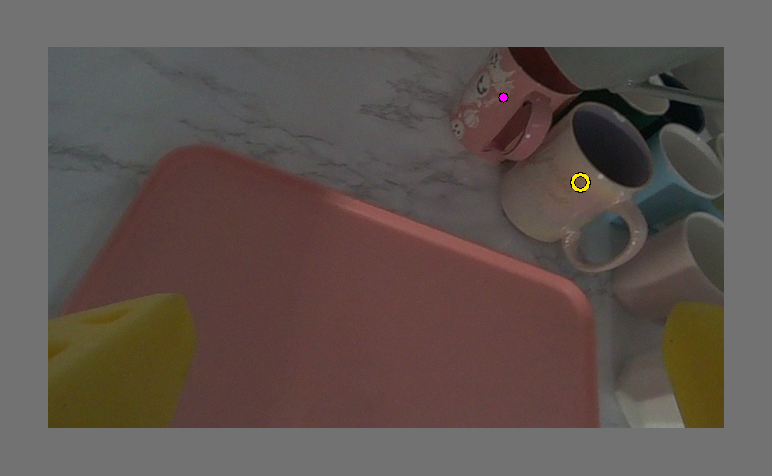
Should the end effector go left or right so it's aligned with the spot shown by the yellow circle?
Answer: Right
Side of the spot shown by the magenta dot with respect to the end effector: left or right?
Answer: Right
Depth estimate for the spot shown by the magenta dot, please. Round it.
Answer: 0.41 meters
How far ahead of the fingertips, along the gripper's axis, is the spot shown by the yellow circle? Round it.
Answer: 0.26 meters
